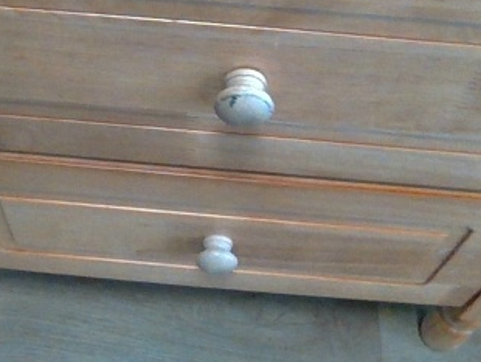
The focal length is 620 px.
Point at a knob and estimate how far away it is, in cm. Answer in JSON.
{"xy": [245, 103], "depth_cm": 25.8}
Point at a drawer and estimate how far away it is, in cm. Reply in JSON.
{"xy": [79, 218], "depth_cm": 38.0}
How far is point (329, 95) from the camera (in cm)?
27.7
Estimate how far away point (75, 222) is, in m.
0.386
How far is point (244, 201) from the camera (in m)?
0.350
